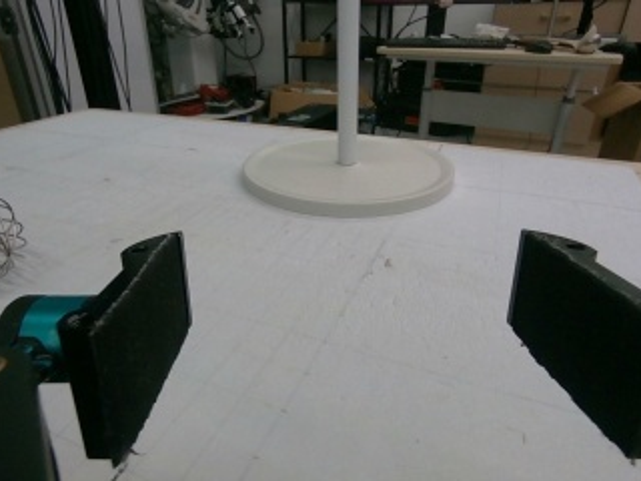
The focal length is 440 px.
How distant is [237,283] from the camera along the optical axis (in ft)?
0.890

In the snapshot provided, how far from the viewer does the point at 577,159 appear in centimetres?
48.4

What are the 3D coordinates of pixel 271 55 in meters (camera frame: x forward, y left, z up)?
(3.558, 0.406, 1.524)

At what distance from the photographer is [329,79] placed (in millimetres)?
3494

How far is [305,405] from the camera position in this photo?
18.9cm

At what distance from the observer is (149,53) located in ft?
8.337

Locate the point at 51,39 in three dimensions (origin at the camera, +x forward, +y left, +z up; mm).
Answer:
(1455, 930, 695)

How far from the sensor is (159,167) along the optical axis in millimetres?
466

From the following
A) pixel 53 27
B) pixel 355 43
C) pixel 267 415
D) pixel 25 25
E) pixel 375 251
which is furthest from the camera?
pixel 25 25

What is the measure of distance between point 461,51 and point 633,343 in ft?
5.524

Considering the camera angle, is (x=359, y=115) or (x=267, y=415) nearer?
(x=267, y=415)

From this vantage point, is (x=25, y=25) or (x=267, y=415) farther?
(x=25, y=25)

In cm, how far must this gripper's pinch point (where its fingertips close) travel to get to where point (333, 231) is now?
22.2

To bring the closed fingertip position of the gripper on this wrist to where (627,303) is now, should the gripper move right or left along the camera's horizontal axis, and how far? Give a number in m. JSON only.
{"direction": "right", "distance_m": 0.043}

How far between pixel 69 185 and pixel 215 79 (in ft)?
10.430

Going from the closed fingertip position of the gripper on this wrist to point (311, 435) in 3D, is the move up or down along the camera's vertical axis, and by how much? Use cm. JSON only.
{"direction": "down", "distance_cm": 7.3}

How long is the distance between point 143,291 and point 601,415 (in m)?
0.082

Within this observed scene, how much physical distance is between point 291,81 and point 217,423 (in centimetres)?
371.2

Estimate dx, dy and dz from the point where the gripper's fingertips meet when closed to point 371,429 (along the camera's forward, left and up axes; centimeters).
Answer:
(6.7, -1.6, -7.1)

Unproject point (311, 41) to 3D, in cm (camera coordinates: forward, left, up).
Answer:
(331.6, 7.1, 152.4)

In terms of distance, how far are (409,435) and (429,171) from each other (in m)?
0.290

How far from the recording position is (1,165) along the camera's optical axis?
478 millimetres

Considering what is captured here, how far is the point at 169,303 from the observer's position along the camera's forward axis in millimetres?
87

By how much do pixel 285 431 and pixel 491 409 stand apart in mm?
89

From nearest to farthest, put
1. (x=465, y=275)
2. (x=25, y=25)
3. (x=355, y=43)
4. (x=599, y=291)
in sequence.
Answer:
(x=599, y=291) → (x=465, y=275) → (x=355, y=43) → (x=25, y=25)

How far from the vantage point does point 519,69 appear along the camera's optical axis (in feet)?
7.463
